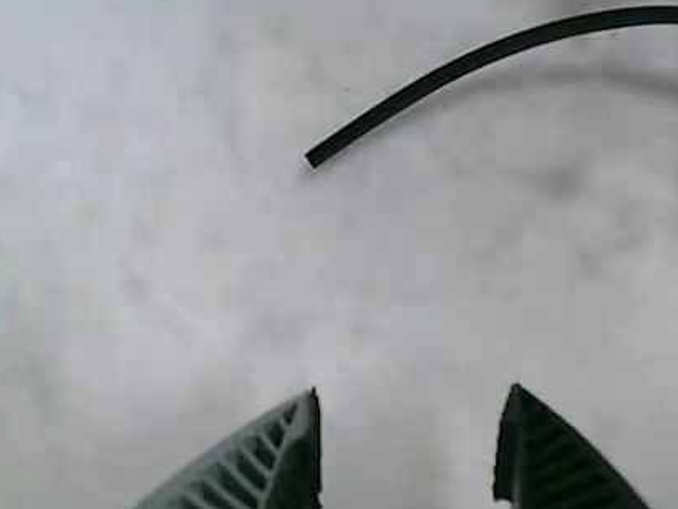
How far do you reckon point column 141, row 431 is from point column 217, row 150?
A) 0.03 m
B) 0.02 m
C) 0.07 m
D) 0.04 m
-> C
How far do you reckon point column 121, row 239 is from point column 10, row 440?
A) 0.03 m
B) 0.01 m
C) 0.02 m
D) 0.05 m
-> D
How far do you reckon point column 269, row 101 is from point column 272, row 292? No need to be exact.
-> 0.05 m
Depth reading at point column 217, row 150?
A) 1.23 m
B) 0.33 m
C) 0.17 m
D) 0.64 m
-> C
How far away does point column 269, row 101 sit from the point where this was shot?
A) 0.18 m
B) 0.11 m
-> A
